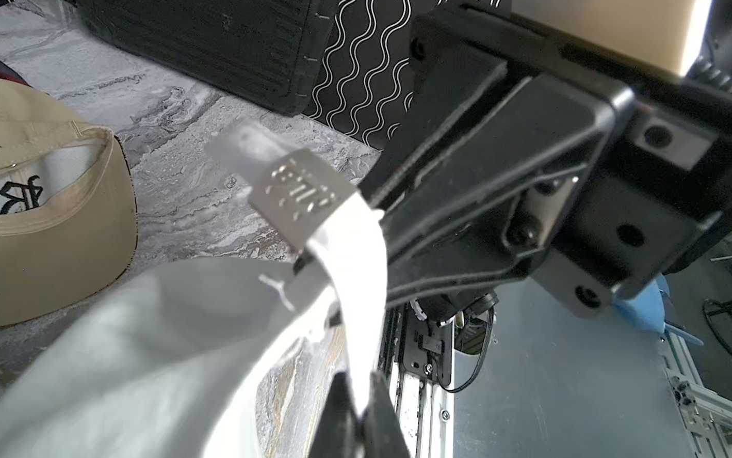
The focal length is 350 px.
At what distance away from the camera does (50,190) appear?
1.150 ft

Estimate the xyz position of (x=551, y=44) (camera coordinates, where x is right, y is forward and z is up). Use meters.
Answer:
(0.056, 0.101, 0.053)

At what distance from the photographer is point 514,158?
0.284 feet

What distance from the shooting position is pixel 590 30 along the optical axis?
0.100m

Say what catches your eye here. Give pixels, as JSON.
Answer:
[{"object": "buckle", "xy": [298, 195]}]

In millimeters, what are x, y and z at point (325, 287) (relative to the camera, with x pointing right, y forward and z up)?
(-9, 76, -11)

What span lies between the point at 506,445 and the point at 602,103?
1.573 feet

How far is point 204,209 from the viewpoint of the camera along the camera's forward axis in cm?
46.2

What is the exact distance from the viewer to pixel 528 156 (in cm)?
8.6

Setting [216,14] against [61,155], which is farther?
[216,14]

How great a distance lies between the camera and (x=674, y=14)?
0.082 metres

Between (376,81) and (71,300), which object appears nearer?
(71,300)

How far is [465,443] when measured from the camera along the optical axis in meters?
0.440

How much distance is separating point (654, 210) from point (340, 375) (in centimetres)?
9.7

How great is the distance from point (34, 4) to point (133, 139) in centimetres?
31.5

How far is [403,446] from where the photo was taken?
0.072m

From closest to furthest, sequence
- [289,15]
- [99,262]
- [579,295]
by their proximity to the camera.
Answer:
1. [579,295]
2. [99,262]
3. [289,15]
